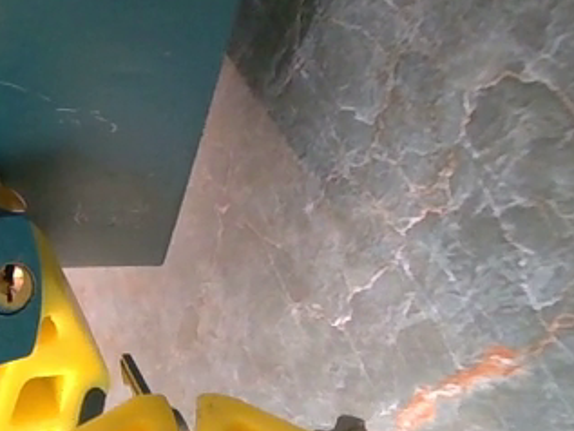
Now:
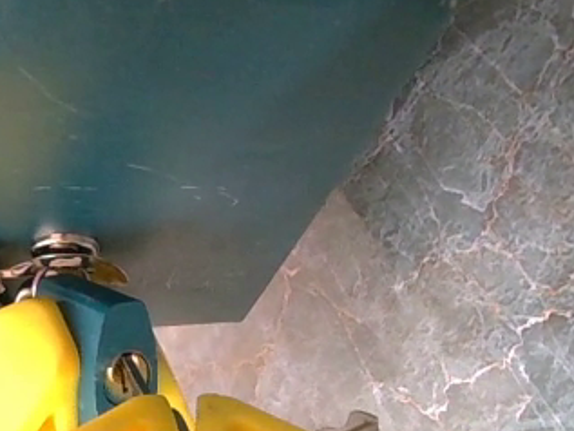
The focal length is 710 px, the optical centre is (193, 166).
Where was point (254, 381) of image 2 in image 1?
[196, 321]
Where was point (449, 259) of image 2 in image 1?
[347, 174]
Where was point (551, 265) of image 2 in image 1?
[425, 166]
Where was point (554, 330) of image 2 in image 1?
[430, 227]
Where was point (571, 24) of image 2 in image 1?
out of view
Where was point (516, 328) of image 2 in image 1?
[401, 230]
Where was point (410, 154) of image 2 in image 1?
[313, 79]
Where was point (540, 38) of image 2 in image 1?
out of view
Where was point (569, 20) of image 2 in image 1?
out of view
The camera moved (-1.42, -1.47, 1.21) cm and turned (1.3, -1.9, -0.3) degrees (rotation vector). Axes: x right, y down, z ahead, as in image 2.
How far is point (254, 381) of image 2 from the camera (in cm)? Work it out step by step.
In image 1: (196, 321)
Lens distortion: small
Without the rotation = (196, 321) rotated by (-1.3, 1.9, 0.3) degrees = (219, 338)
Shift in y = 338 − 381 = -43 px
Pixels from centre = 338 − 166 = 172 px
Depth = (focal length × move down − pixels from centre × move ahead) / shift = (710 × (-1.47) − 172 × 1.21) / (-43) = (-1043.7 − 208.12) / (-43) = -1251.82 / (-43) = 29.1 cm
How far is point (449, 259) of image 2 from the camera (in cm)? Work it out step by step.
In image 1: (347, 174)
Lens distortion: small
Without the rotation = (347, 174) rotated by (-1.3, 1.9, 0.3) degrees = (372, 191)
Shift in x = 372 − 449 = -77 px
Pixels from centre = 372 − 193 = 179 px
Depth = (focal length × move right − pixels from centre × move ahead) / shift = (710 × (-1.42) − 179 × 1.21) / (-77) = (-1008.2 − 216.59) / (-77) = -1224.79 / (-77) = 15.9 cm
